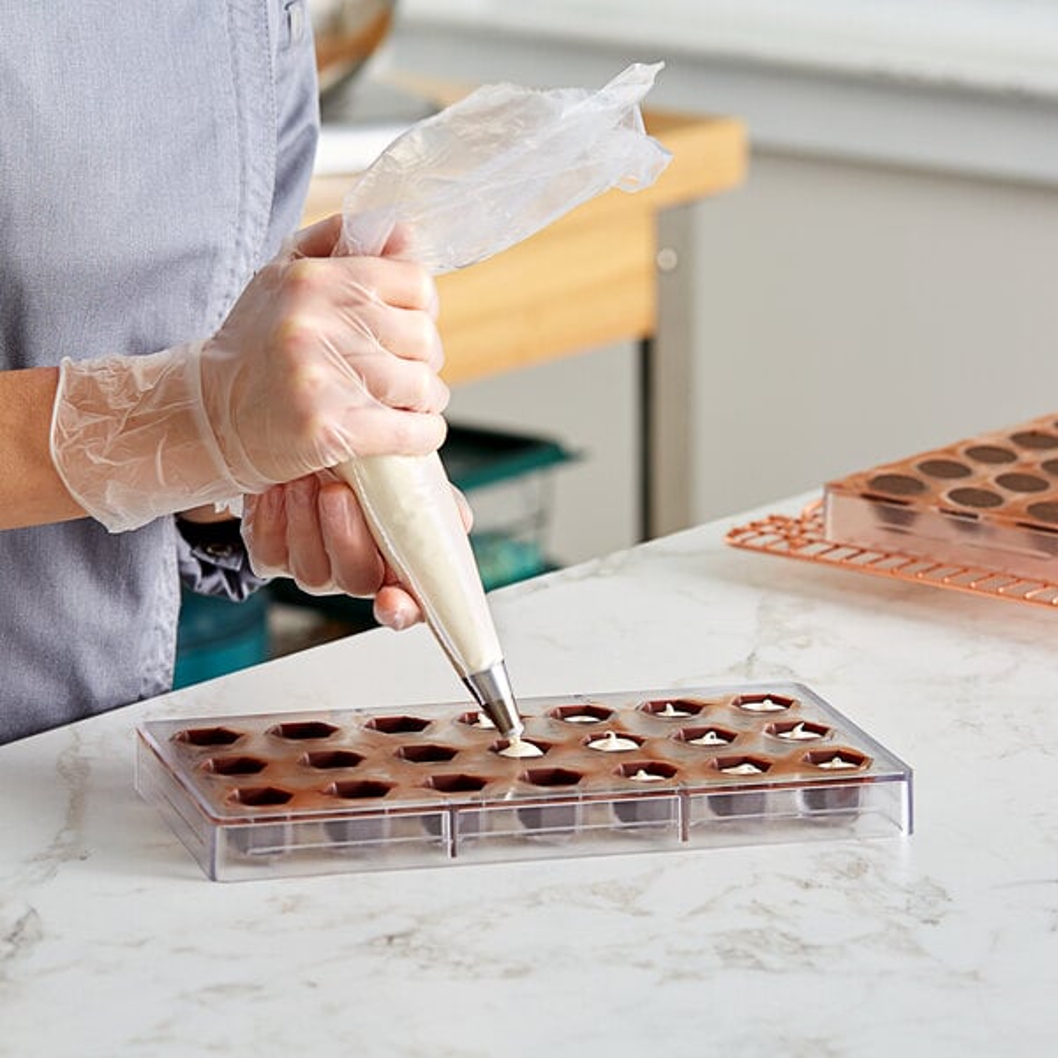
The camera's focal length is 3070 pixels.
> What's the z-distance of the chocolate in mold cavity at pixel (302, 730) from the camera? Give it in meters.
1.193 meters.
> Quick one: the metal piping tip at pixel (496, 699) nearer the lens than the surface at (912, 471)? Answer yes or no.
Yes.
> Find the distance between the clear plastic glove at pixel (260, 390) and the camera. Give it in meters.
1.181 meters.
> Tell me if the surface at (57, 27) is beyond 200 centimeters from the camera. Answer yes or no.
No.
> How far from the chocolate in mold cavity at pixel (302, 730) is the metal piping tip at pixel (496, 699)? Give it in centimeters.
7.7 centimeters.
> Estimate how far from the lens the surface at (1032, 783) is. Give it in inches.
47.2 inches.
